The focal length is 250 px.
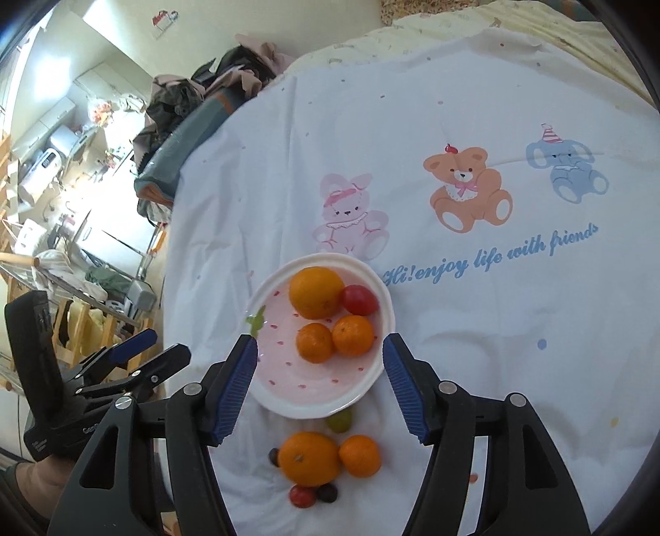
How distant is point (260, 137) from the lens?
1.749ft

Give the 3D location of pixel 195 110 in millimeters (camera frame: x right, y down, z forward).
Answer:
(-377, -496, 583)

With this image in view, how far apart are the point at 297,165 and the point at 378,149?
0.494 ft

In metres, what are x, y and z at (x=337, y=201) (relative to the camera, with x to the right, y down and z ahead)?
(0.026, -0.108, 0.364)

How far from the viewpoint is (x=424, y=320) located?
0.23 m

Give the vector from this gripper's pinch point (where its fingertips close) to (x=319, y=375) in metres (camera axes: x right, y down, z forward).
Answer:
(-0.001, 0.077, 0.140)

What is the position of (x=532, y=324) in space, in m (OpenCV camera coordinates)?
(0.195, 0.046, 0.169)

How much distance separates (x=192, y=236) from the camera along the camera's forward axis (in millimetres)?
465

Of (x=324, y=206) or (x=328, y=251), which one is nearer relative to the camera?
(x=328, y=251)

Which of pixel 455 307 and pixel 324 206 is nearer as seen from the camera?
pixel 455 307

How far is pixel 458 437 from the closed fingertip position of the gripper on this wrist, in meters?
0.09

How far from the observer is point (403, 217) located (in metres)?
0.29

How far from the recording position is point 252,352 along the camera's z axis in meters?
0.11

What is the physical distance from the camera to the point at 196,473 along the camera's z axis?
0.136ft

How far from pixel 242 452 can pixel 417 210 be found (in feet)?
1.22

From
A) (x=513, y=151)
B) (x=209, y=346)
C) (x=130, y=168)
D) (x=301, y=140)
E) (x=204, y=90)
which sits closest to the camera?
(x=513, y=151)

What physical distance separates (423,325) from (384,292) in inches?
2.08

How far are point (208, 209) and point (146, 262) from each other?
220.2 cm

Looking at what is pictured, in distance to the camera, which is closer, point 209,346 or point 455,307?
point 455,307

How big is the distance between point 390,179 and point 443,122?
0.14m

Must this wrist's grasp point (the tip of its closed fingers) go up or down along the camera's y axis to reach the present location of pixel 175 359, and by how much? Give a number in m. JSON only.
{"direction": "down", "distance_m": 0.026}

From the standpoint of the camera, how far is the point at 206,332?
1.176ft

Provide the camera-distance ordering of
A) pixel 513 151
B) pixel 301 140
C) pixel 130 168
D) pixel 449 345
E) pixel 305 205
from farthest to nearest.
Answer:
pixel 130 168, pixel 301 140, pixel 305 205, pixel 513 151, pixel 449 345

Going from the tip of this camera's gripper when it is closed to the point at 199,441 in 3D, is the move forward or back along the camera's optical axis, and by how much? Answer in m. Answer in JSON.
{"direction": "back", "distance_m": 0.076}

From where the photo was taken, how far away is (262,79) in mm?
869

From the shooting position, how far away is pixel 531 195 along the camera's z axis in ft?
0.68

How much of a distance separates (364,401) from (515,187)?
297 millimetres
